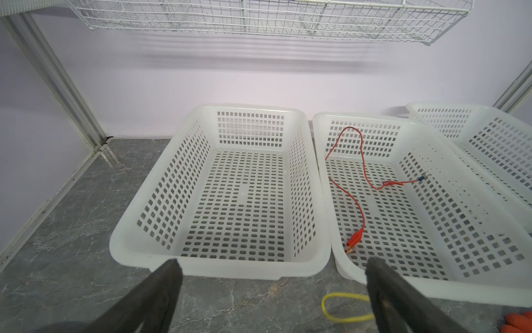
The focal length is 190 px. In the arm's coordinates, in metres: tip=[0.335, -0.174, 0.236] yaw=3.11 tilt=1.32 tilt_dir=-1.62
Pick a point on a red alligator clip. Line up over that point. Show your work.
Red alligator clip: at (355, 239)
Going straight down, the gripper lands: below the picture
Error right in the picture ≈ 0.166 m
Error up in the picture ≈ 0.124 m
Picture right, in the arm's axes = (cos(yaw), sin(yaw)) = (cos(3.11), sin(3.11)) = (-1.000, 0.032)
Picture up, in the arm's axes = (-sin(yaw), cos(yaw)) = (-0.032, -1.000)
Move = error right × picture right + error up × picture up = 0.166 × (-1.000, 0.032) + 0.124 × (-0.032, -1.000) = (-0.170, -0.119) m
Goal = tip + move = (0.335, -0.174) + (-0.170, -0.119) = (0.165, -0.293) m
Distance to move = √((-0.170)² + (-0.119)²) = 0.208 m
Lined up already (within 0.02 m)? 0.208 ≥ 0.02, so no
